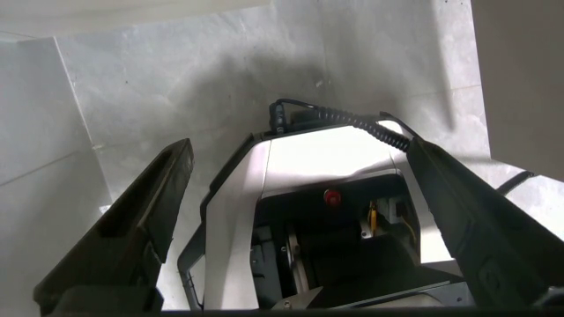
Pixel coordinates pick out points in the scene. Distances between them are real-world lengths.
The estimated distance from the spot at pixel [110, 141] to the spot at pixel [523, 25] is 0.84 m.
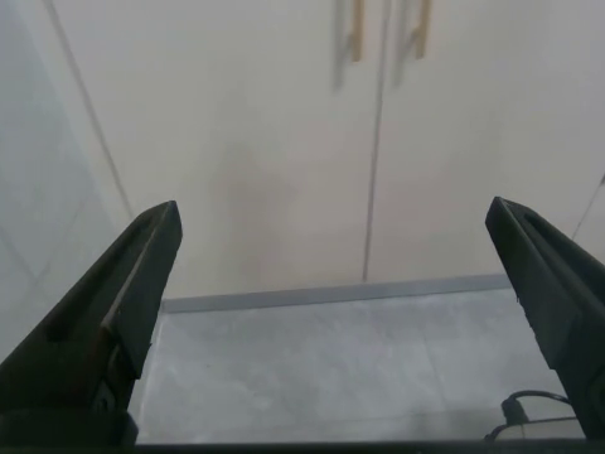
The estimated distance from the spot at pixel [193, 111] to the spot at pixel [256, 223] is 0.22 m.
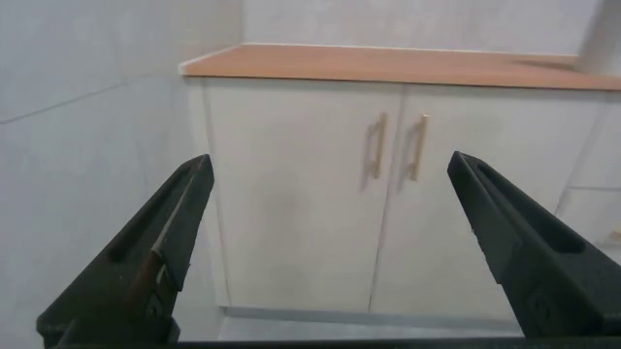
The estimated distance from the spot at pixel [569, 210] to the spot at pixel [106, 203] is 0.96 m.
